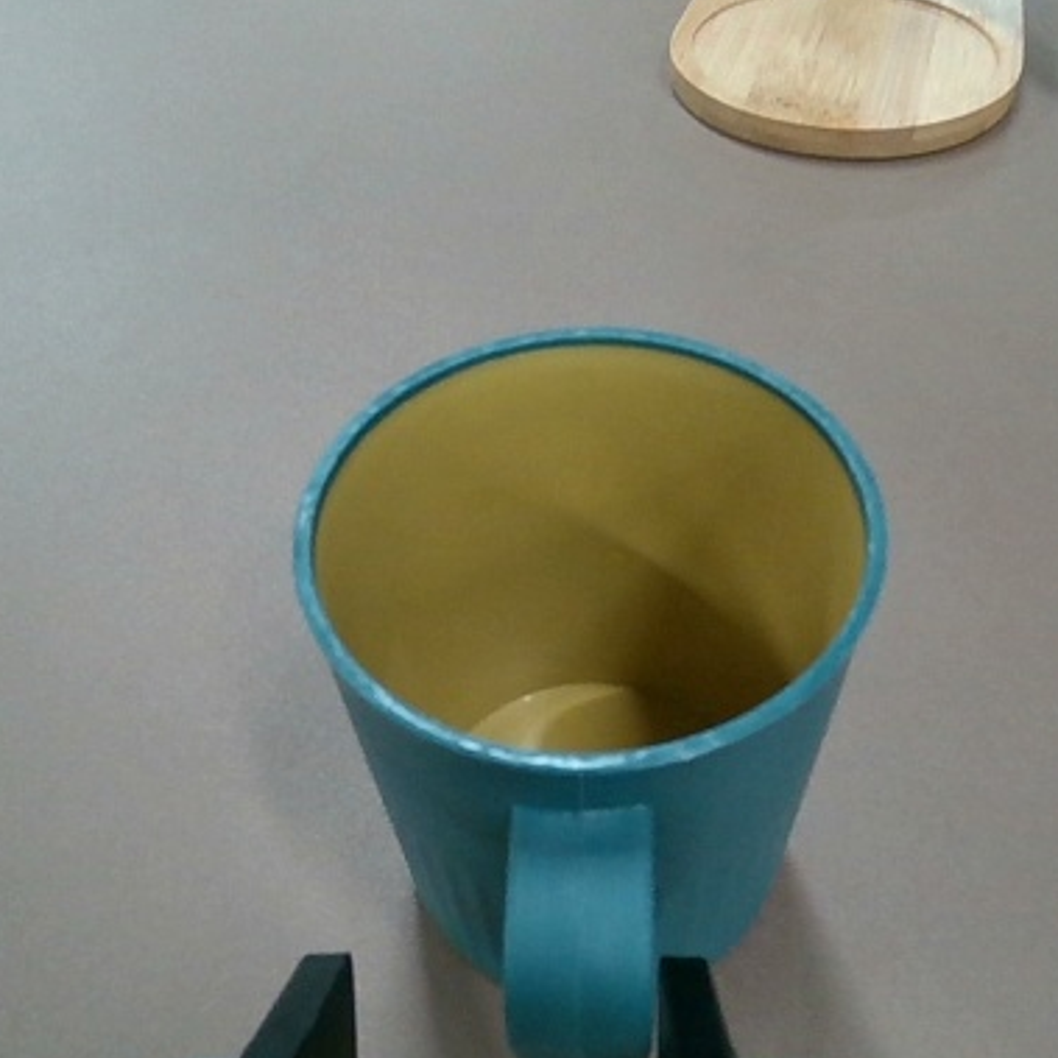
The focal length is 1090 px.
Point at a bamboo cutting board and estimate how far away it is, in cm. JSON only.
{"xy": [813, 60], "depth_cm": 42.4}
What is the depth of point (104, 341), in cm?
33.9
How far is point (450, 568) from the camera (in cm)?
20.0
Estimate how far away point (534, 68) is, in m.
0.445
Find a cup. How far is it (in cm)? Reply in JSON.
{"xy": [590, 551], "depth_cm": 21.3}
